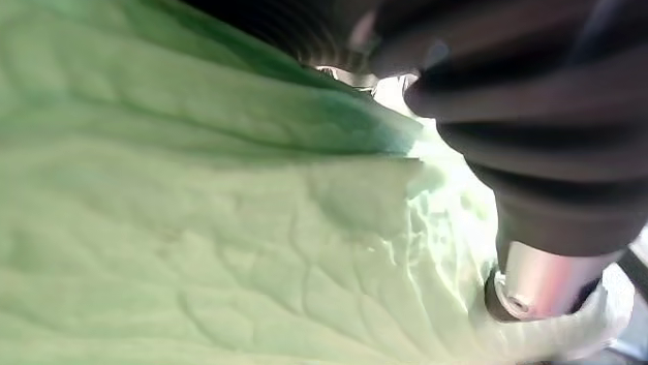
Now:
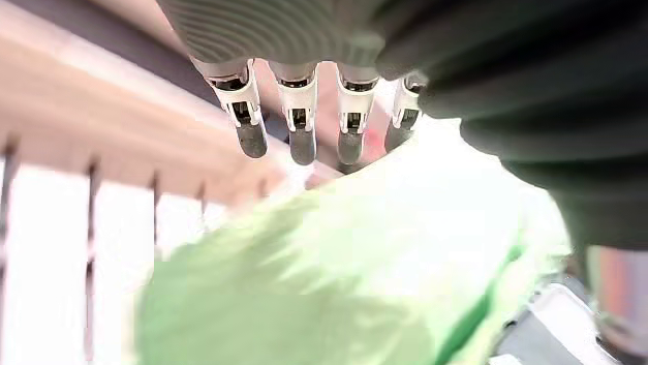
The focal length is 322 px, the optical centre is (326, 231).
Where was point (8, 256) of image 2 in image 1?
out of view
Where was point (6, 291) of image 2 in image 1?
out of view
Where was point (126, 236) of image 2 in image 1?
out of view
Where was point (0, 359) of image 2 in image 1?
out of view
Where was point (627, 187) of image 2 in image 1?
on the gripper
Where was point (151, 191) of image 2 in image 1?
out of view
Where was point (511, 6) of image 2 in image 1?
on the gripper
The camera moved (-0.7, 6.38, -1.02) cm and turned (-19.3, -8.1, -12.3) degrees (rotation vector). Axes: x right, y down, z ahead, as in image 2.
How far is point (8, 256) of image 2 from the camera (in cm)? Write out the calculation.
Same point in image 1: out of view, so can't triangulate
Estimated depth ≈ 31.6 cm
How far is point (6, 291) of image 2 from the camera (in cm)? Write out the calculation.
Same point in image 1: out of view, so can't triangulate
Estimated depth ≈ 31.0 cm
